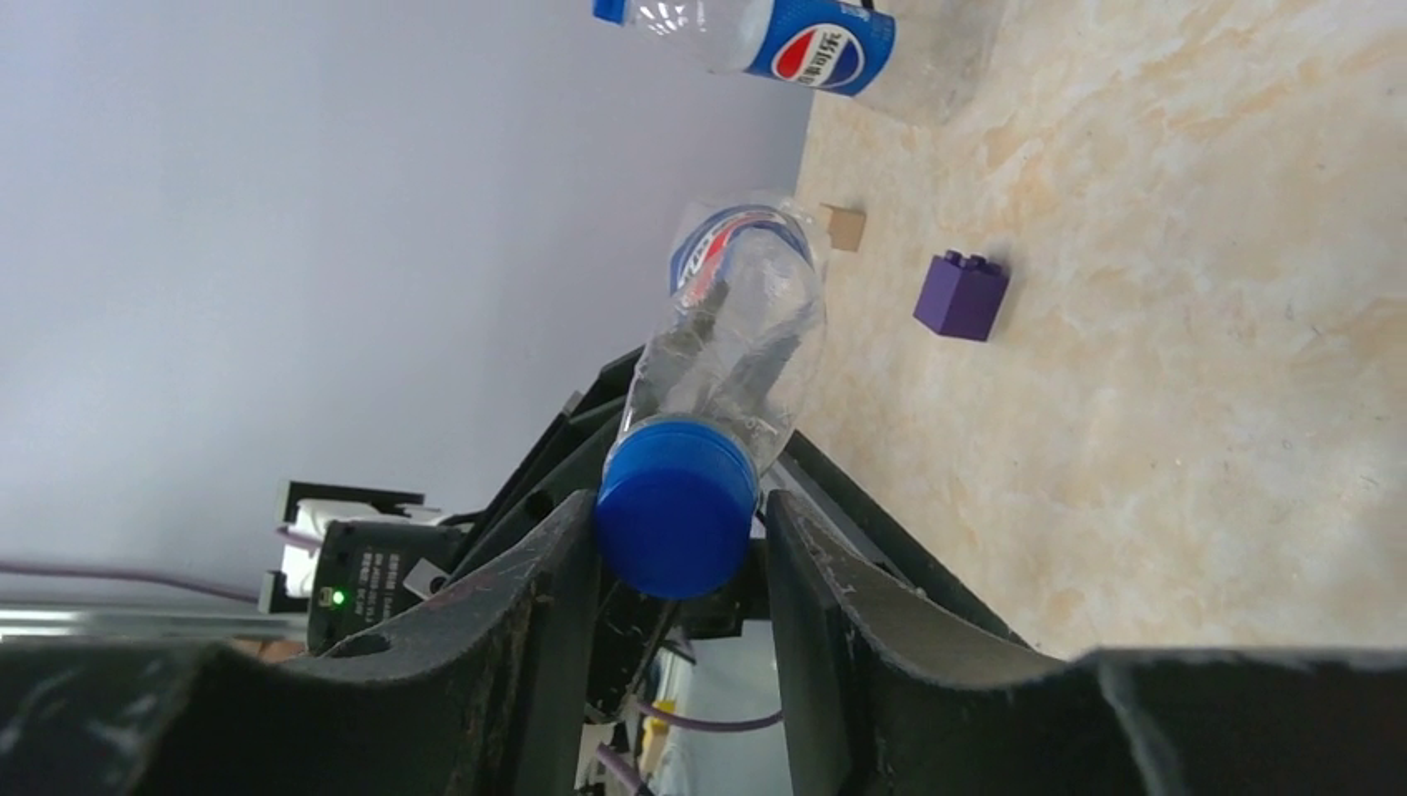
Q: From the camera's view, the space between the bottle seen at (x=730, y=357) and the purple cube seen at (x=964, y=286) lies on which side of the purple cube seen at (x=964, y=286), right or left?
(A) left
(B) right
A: (A)
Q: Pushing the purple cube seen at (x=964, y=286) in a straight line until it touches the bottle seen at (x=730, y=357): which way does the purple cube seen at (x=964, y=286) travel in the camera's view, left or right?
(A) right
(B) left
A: (B)
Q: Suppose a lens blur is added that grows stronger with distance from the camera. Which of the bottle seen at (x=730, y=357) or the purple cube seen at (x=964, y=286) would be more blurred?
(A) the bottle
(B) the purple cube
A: (B)
